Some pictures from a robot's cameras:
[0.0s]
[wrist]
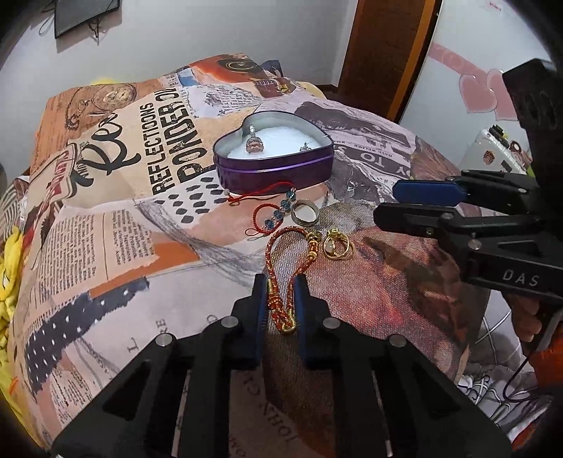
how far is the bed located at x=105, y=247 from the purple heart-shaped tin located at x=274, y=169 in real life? 13.4 cm
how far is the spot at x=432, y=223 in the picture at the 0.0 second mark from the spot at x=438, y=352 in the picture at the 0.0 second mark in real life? 8.4 cm
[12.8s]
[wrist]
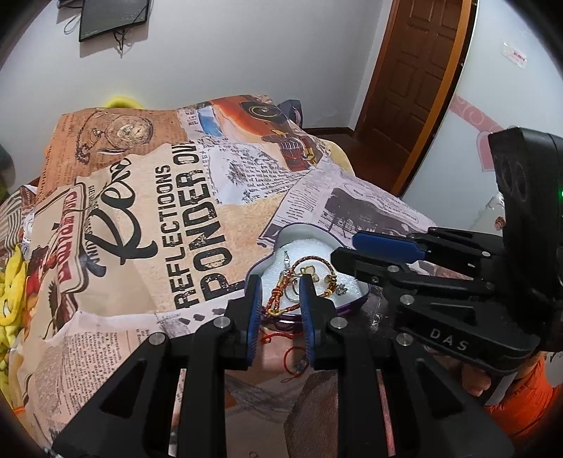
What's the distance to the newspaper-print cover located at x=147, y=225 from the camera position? 21.8 cm
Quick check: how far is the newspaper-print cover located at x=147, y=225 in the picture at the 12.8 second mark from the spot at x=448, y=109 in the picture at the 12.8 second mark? 129.9 cm
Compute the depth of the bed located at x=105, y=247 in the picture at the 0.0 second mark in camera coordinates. 10.7 cm
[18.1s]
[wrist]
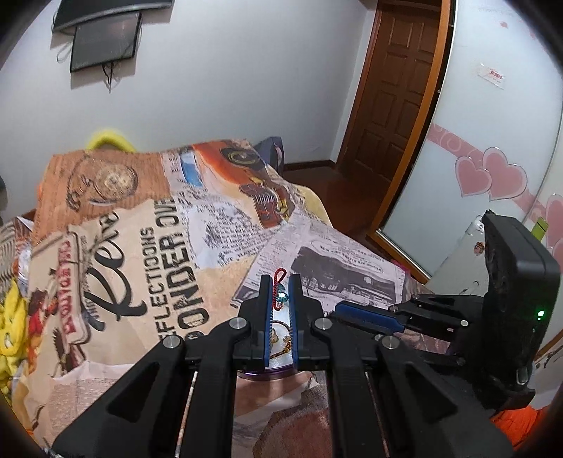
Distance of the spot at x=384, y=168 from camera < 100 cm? No
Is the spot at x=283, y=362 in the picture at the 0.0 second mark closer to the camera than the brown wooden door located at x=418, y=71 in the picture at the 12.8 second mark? Yes
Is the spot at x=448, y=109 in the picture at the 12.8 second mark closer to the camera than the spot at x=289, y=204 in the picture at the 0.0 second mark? No
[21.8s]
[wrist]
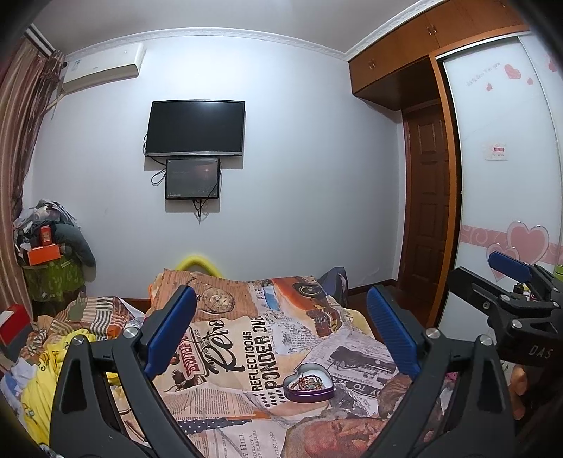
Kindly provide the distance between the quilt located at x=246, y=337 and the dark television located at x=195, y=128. 139.4 cm
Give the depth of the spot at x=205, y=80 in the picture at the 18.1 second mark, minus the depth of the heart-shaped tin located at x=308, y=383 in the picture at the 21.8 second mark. 71.1 cm
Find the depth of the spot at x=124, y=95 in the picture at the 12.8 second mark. 81.3 cm
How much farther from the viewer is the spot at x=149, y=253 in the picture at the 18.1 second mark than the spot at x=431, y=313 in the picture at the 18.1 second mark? 15.0 cm
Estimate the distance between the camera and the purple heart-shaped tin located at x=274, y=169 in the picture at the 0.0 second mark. 15.8 cm
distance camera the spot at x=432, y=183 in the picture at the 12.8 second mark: 98.3 cm
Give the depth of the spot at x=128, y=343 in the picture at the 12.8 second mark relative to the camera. 11.3 cm
